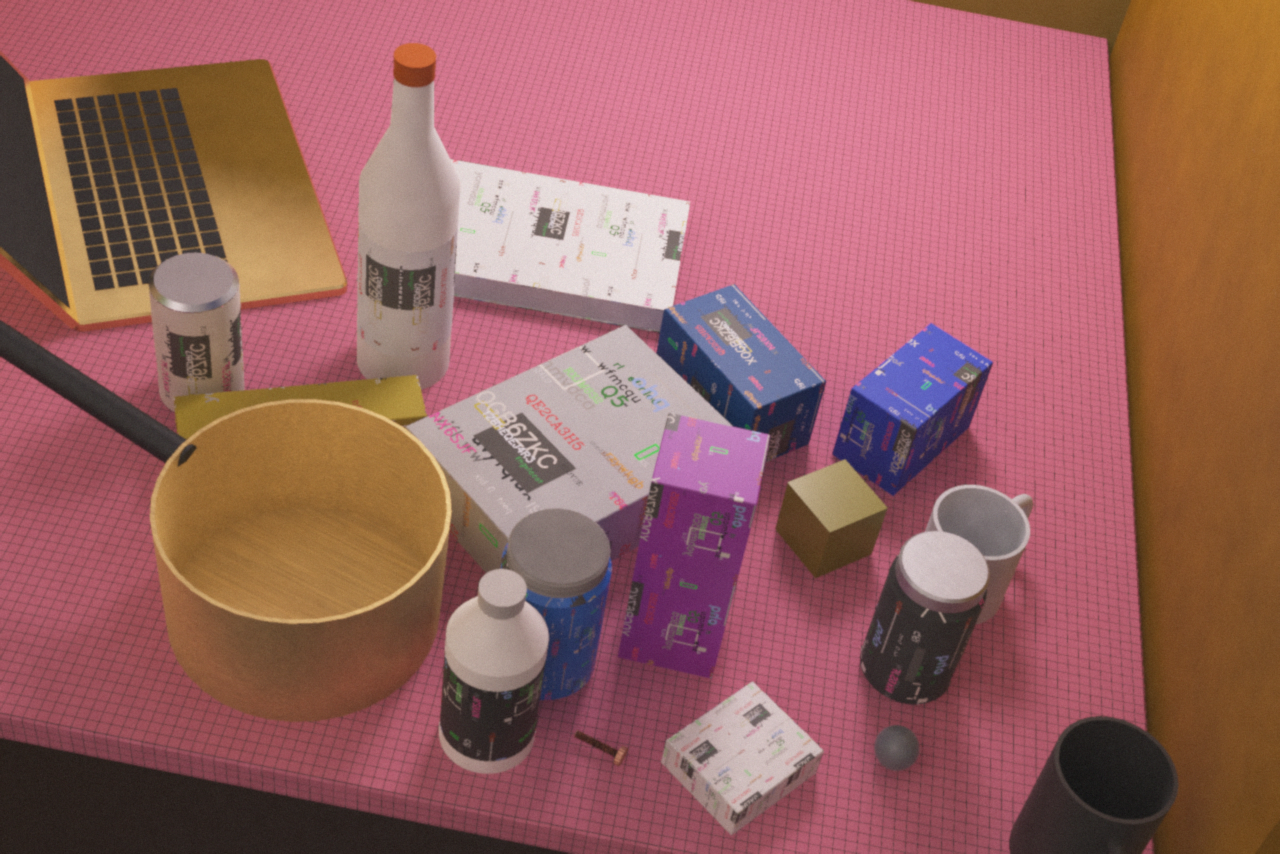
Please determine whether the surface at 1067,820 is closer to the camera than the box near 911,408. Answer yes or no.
Yes
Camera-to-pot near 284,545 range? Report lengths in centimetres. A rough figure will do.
132
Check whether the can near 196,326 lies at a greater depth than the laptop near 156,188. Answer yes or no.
No
